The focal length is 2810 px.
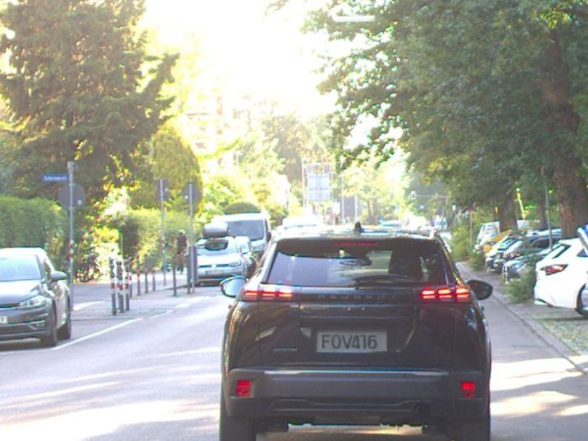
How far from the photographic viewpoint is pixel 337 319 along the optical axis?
17193mm

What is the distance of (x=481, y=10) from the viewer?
194ft

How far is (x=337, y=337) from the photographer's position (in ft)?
55.9

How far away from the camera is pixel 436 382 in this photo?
17.3m

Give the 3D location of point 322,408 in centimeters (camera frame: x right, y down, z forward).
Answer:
(17, 115, 1729)

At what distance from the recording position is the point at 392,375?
1724cm

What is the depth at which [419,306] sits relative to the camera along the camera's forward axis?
17373 millimetres

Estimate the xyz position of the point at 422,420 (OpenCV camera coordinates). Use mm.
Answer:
(829, 1283, 18183)

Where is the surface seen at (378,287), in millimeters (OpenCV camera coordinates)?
(525, 405, 17328)

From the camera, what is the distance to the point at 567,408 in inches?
933

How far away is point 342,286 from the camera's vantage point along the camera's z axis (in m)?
17.4

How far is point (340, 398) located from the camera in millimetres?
17326
